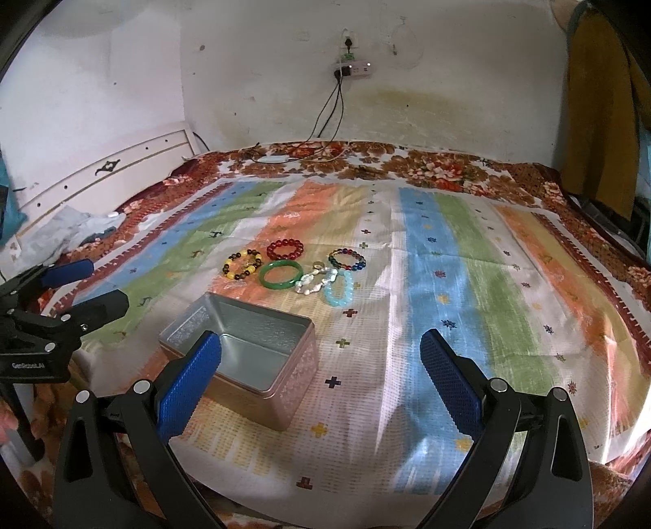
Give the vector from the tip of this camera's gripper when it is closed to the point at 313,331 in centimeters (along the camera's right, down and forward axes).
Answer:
(-1.1, 2.4, 10.0)

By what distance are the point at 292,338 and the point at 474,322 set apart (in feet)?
0.832

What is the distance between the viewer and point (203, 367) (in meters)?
0.088

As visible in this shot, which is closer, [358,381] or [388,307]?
[358,381]

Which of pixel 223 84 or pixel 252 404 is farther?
pixel 223 84

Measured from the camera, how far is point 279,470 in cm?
16.2

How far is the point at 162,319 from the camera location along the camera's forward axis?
31.4 cm

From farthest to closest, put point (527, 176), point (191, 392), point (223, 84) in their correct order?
point (223, 84) → point (527, 176) → point (191, 392)

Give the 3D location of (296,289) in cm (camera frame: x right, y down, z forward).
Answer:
(-4.2, 3.5, 37.7)

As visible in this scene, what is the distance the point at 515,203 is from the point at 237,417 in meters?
1.032

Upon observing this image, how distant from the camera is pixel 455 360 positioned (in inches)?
3.22

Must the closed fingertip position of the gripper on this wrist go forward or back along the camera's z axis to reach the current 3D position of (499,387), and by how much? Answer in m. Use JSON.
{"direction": "back", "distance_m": 0.068}

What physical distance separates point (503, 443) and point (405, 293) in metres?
0.335

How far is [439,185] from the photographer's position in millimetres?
781

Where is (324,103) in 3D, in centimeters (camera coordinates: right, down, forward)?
(-0.2, -77.0, 100.5)

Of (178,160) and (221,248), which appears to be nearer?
(221,248)

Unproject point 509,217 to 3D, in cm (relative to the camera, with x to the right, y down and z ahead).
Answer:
(56.9, -14.9, 60.6)

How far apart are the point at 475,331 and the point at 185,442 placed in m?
0.376

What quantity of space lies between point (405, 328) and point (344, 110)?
3.517ft

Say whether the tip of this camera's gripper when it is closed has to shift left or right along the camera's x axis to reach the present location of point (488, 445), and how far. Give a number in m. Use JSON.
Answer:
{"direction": "right", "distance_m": 0.041}

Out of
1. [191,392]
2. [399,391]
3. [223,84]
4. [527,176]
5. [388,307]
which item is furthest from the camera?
[223,84]

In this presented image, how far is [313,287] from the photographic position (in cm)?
37.6

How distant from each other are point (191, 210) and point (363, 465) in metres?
0.775

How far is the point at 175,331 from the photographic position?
0.753ft

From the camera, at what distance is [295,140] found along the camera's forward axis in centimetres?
114.5

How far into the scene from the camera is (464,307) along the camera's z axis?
13.18 inches

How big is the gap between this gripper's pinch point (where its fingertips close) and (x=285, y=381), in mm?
83
